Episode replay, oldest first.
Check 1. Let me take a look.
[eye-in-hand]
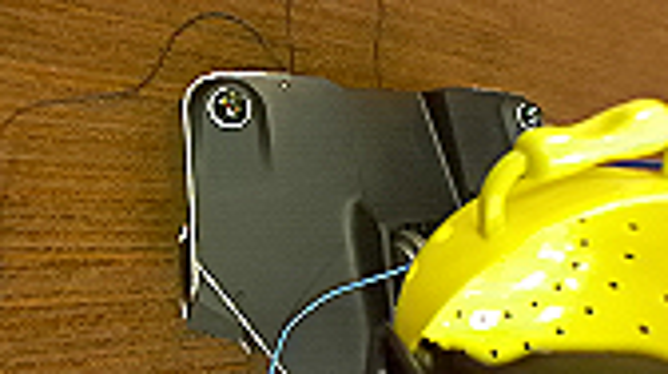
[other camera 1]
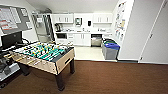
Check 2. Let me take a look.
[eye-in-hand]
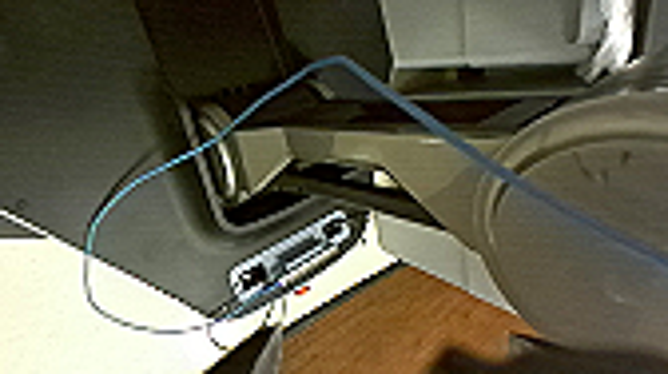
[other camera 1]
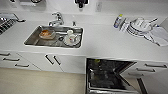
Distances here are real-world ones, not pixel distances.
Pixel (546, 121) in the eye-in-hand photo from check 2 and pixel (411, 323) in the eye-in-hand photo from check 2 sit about 139.4 cm from each other.
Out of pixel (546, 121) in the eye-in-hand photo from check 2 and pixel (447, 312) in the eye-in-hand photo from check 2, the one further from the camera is pixel (447, 312) in the eye-in-hand photo from check 2.
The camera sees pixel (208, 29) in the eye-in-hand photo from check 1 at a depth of 62.7 cm.
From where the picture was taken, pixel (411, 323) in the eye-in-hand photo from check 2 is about 141.6 cm away.
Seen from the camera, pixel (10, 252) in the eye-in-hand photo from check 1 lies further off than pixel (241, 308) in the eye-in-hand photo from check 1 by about 14.5 cm.
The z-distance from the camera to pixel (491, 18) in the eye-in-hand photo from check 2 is 70.9 cm.
